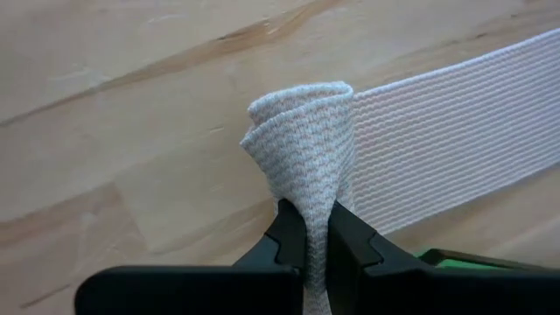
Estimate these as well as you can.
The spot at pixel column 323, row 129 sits 10.0 cm from the camera.
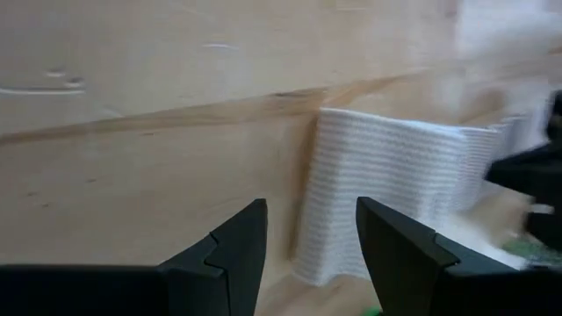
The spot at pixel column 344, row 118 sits 12.9 cm from the camera.
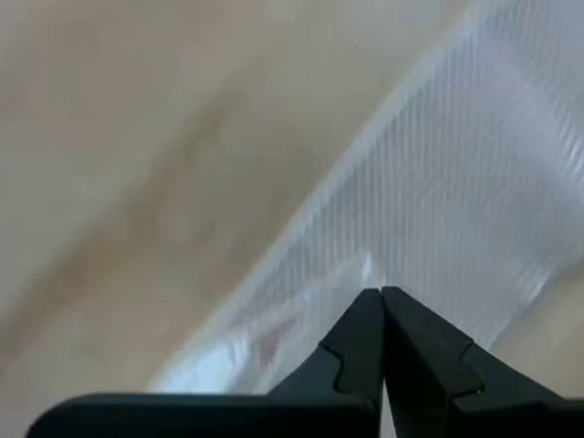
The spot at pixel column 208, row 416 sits 3.5 cm from the camera.
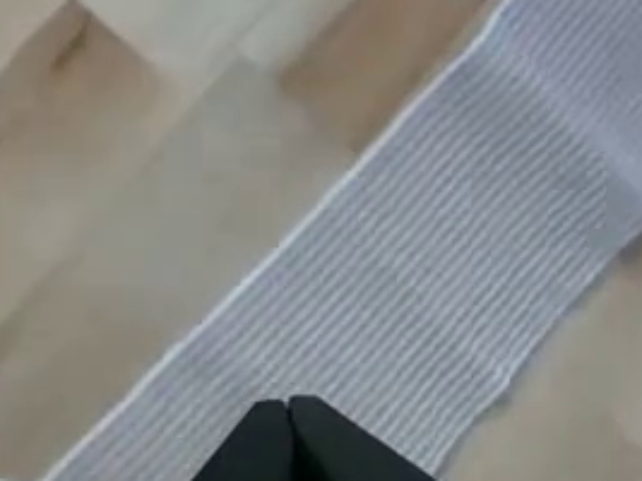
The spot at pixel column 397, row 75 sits 23.6 cm from the camera.
